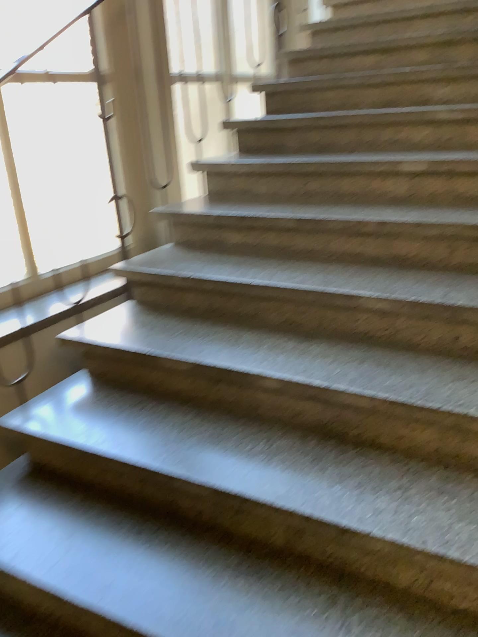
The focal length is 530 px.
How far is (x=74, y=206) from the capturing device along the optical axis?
7.75ft

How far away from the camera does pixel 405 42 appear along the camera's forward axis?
106 inches

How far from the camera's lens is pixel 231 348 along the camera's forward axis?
171cm

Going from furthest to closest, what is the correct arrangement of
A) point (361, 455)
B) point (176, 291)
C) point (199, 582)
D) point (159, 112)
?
1. point (159, 112)
2. point (176, 291)
3. point (361, 455)
4. point (199, 582)

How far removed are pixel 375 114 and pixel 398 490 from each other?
5.76ft

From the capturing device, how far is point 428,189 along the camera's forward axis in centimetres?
202

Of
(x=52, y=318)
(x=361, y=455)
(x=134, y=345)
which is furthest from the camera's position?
(x=52, y=318)

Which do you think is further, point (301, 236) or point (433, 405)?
point (301, 236)

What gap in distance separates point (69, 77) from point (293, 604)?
167cm

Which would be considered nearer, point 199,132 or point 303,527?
point 303,527

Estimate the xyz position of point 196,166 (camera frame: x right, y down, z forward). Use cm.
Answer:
(-19, -67, 244)

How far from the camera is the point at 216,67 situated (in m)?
3.59

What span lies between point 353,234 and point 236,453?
92 centimetres

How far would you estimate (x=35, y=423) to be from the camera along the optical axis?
68.0 inches

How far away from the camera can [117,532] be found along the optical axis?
141 centimetres

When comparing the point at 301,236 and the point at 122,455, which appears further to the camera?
the point at 301,236

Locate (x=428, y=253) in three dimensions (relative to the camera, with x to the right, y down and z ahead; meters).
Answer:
(0.65, -0.20, 1.82)

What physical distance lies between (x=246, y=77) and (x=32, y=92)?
147 cm

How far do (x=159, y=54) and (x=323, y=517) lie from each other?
88.9 inches

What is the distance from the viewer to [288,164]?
225cm

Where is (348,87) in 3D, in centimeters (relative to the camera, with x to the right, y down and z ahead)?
(58, -117, 276)

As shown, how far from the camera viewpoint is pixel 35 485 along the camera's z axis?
1.62 m

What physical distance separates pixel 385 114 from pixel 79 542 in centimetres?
212
